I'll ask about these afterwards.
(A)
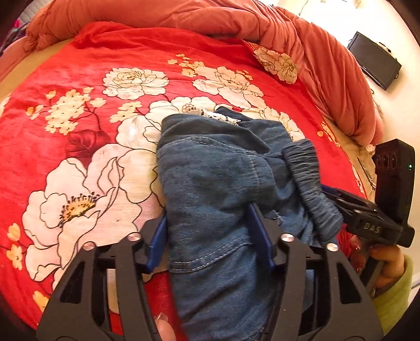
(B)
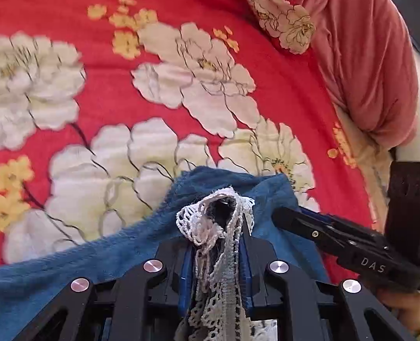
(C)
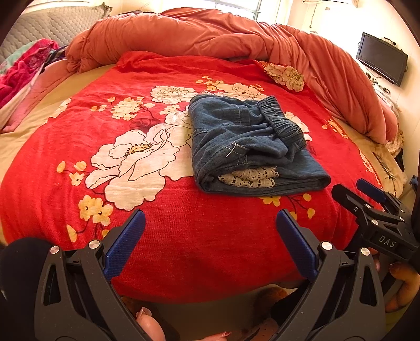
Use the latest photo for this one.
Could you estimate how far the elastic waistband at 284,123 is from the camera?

187 mm

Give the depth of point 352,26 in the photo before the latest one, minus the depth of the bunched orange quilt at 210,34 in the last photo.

-71 mm

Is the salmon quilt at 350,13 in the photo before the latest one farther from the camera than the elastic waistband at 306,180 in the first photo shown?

Yes

